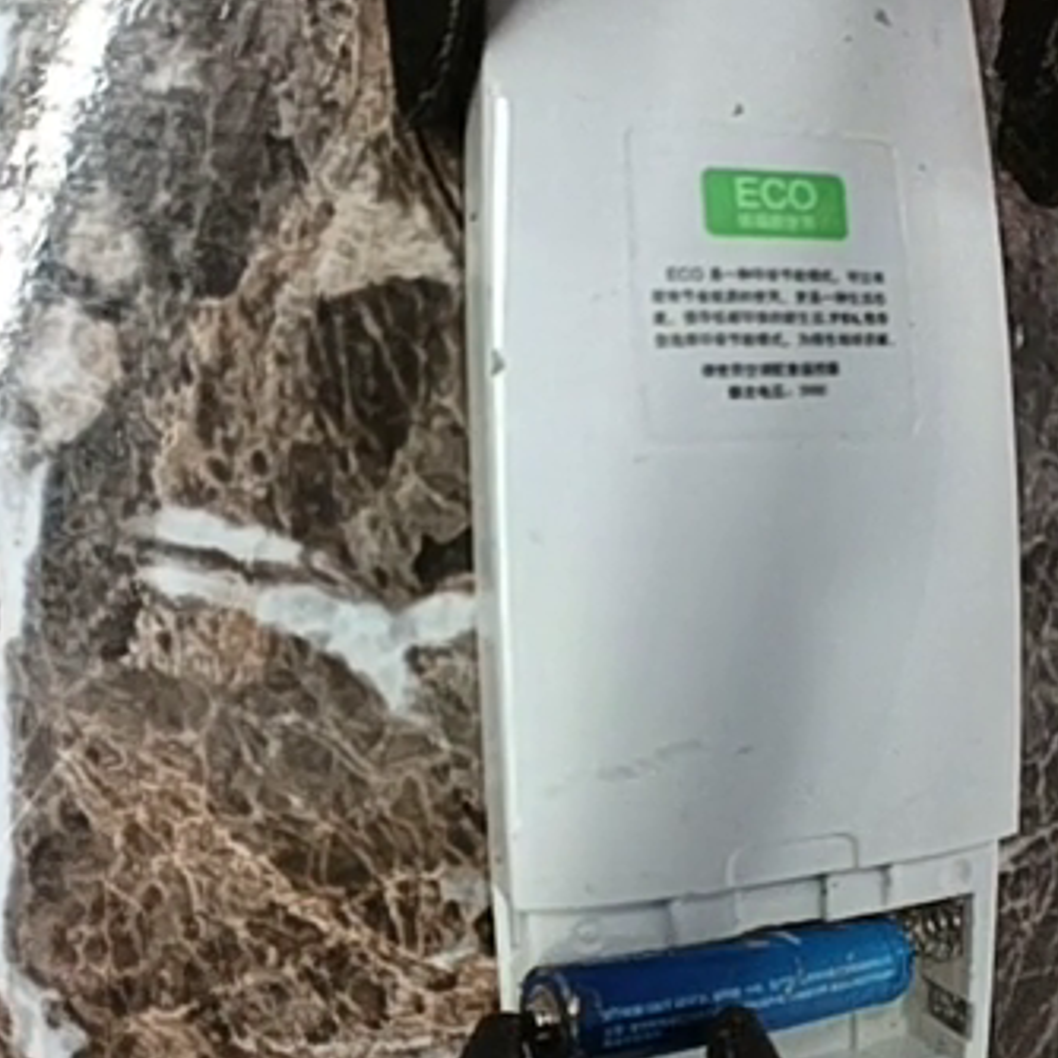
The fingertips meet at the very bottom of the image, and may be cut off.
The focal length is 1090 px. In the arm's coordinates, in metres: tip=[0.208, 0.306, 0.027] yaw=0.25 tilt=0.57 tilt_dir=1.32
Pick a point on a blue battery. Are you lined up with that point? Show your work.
Blue battery: pixel (638, 1005)
Spot straight below the gripper: (573, 990)
Error right in the image ≈ 0.000 m
Error up in the image ≈ 0.008 m
Image right, in the arm's axes = (cos(yaw), sin(yaw)) = (cos(0.25), sin(0.25)) = (0.969, 0.247)
Image up, in the arm's axes = (-sin(yaw), cos(yaw)) = (-0.247, 0.969)
Move = error right × image right + error up × image up = 0.000 × (0.969, 0.247) + 0.008 × (-0.247, 0.969) = (-0.002, 0.008) m
Goal = tip + move = (0.208, 0.306) + (-0.002, 0.008) = (0.206, 0.314) m
Length of the move = √((-0.002)² + 0.008²) = 0.008 m
Lined up (within 0.02 m)? 0.008 < 0.02, so yes
